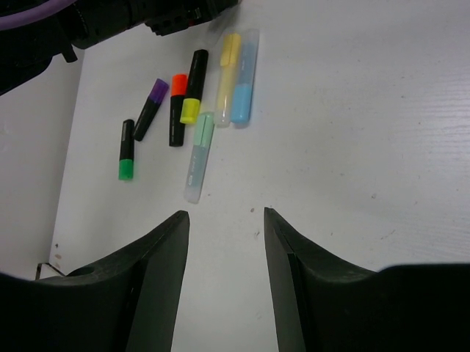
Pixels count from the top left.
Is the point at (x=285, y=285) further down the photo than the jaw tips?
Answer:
Yes
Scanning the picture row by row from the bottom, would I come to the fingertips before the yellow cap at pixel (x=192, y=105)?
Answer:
Yes
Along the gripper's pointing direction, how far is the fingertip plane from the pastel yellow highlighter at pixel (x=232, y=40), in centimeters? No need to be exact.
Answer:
28 cm
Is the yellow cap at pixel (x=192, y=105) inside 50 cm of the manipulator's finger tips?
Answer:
Yes
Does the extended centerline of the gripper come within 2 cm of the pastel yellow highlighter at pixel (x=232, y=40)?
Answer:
No
